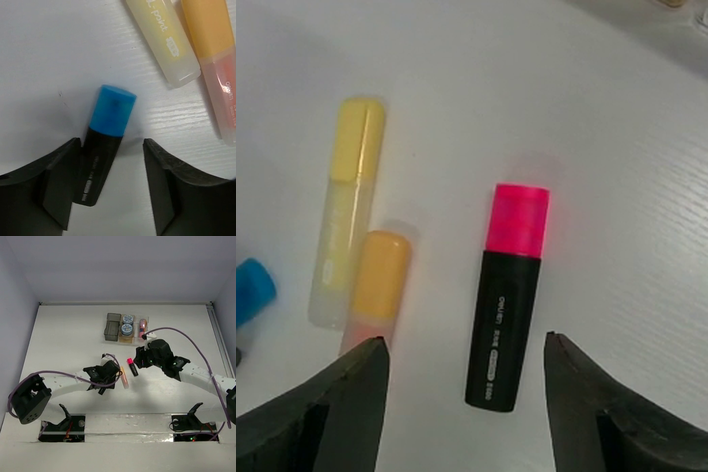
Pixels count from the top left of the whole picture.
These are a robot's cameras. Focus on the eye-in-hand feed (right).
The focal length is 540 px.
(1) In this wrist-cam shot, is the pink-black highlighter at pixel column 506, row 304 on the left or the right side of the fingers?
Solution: Right.
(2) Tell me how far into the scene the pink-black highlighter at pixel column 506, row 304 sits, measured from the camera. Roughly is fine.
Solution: About 24 centimetres.
